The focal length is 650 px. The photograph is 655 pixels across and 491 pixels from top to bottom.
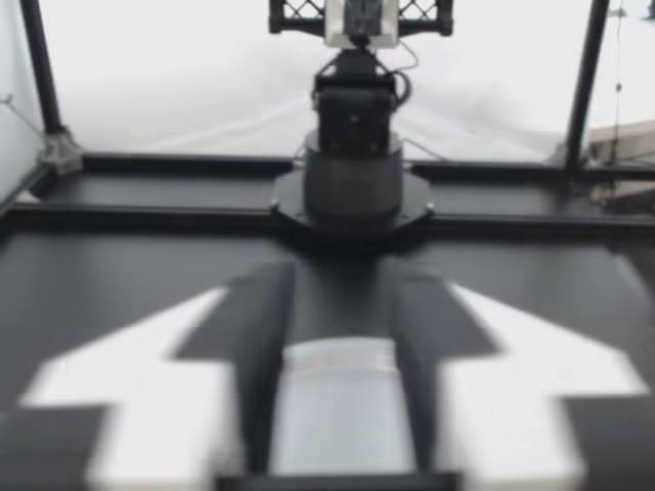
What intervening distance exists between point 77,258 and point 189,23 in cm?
46.0

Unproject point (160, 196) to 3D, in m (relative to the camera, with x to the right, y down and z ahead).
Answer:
(-0.239, -0.057, 0.833)

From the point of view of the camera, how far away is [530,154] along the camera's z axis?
1010 mm

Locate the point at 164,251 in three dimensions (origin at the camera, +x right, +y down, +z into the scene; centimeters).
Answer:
(-20.4, 1.1, 72.6)

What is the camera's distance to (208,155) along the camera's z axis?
91.8 centimetres

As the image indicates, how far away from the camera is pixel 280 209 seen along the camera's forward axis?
2.530 ft

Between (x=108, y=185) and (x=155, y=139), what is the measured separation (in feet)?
0.696

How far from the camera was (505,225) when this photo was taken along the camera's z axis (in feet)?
2.598

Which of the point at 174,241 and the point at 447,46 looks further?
the point at 447,46

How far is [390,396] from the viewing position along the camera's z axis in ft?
1.767

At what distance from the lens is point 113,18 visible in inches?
37.90

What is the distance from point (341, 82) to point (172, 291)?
271 millimetres

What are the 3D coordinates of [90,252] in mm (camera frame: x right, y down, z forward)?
(-282, 12, 717)

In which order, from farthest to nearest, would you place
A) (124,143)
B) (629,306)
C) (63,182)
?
(124,143)
(63,182)
(629,306)

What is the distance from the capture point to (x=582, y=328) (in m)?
0.634

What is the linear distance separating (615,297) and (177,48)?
0.726 meters

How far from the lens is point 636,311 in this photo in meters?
0.663

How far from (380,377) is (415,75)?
596 millimetres

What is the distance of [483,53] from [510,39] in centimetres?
4.3

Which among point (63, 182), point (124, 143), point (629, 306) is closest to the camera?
point (629, 306)

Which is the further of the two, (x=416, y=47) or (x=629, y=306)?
(x=416, y=47)

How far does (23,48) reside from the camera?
86.6 centimetres

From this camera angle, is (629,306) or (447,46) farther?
(447,46)
